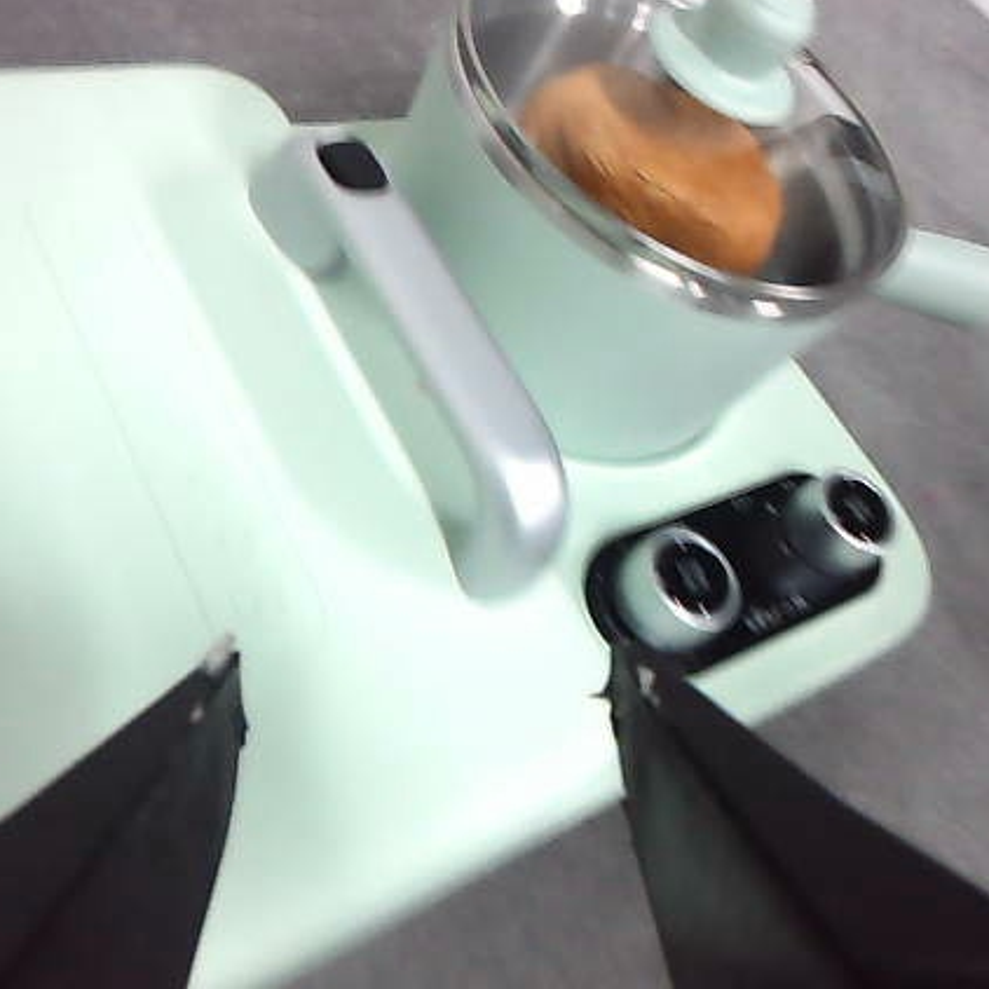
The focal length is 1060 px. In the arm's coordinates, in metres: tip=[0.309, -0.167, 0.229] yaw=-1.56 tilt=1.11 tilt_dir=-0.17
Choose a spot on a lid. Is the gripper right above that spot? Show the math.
Lid: pixel (655, 99)
Where the gripper would land: (239, 960)
Error right in the picture ≈ 0.088 m
Error up in the picture ≈ 0.233 m
Picture right, in the arm's axes = (cos(yaw), sin(yaw)) = (cos(-1.56), sin(-1.56)) = (0.011, -1.000)
Picture up, in the arm's axes = (-sin(yaw), cos(yaw)) = (1.000, 0.011)
Move = error right × picture right + error up × picture up = 0.088 × (0.011, -1.000) + 0.233 × (1.000, 0.011) = (0.234, -0.085) m
New position = tip + move = (0.309, -0.167) + (0.234, -0.085) = (0.543, -0.252) m
Distance to move = √(0.234² + (-0.085)²) = 0.249 m
Lined up (within 0.02 m)? 0.249 ≥ 0.02, so no
